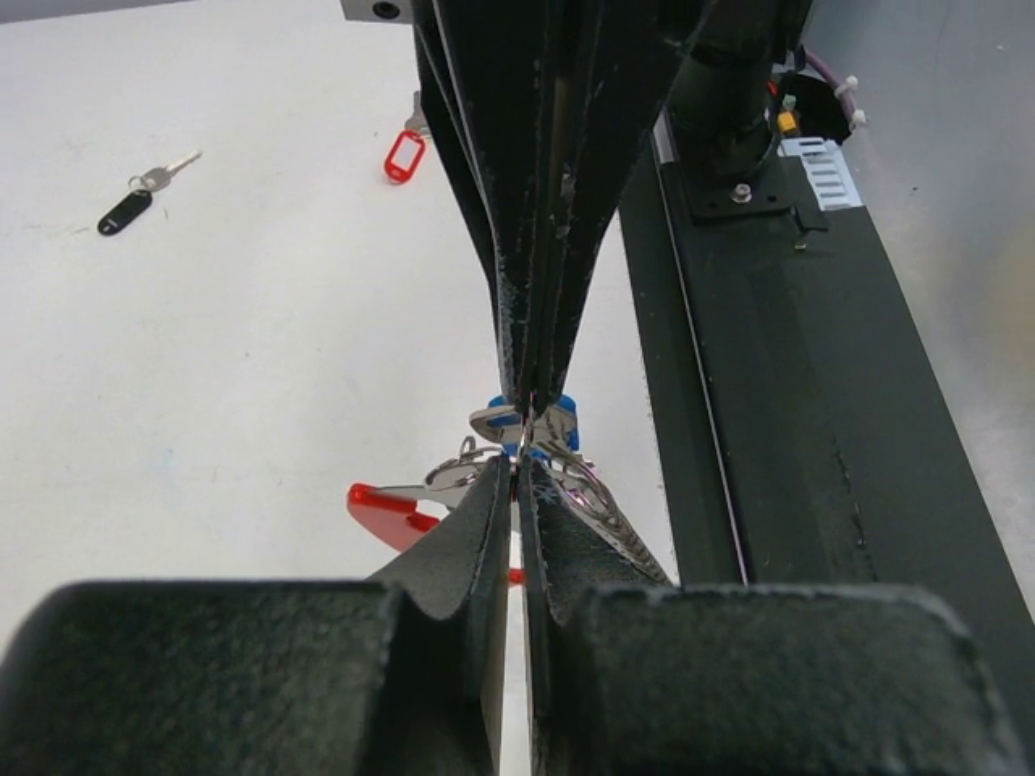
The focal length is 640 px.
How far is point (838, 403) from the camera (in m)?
0.363
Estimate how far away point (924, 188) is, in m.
0.429
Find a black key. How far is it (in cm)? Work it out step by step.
Location: (138, 201)
Edge pixels: (101, 234), (149, 191)
Apparent span = sqrt((149 - 101)**2 + (234 - 191)**2) = 64 px
Actual span ~ 4.9 cm
Distance = focal length * actual span / apparent span = 640 * 4.9 / 64 = 49.0 cm
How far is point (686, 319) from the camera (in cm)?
40.7
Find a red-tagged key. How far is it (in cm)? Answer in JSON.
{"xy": [405, 157], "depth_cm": 48.3}
